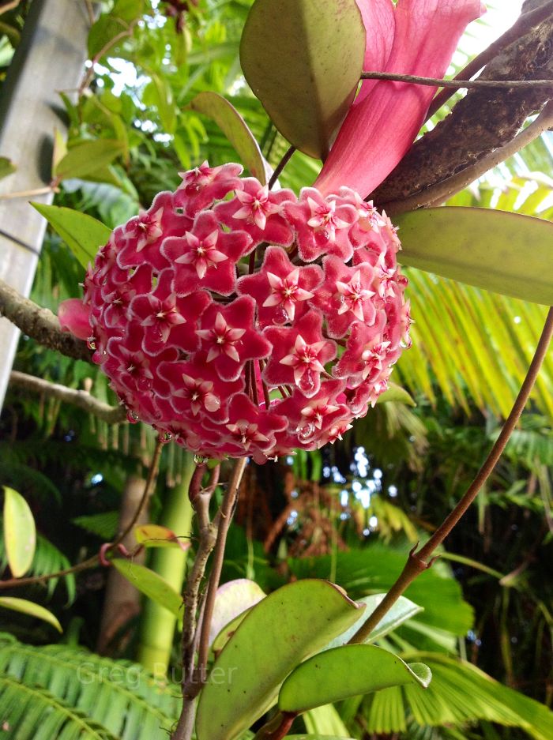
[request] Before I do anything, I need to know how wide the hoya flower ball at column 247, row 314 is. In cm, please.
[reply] 8.2 cm
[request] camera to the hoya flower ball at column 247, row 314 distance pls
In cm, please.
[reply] 19.9 cm
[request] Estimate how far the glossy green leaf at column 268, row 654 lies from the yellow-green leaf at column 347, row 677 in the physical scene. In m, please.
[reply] 0.021 m
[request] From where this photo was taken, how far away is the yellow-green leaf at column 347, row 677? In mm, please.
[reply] 210 mm
